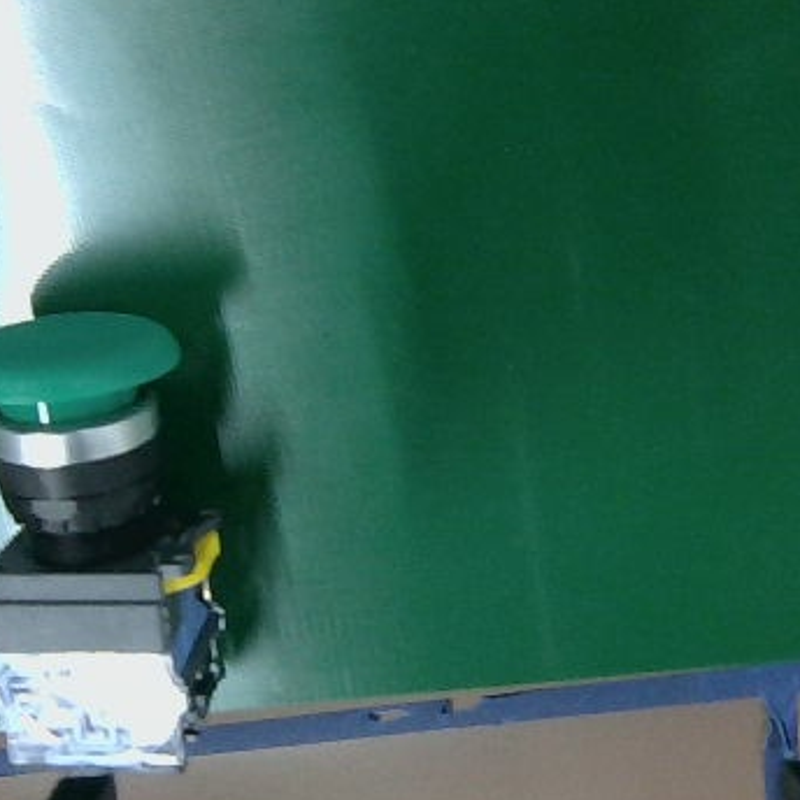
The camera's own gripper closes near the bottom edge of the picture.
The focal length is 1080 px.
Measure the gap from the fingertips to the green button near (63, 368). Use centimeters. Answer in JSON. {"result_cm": 8.6}
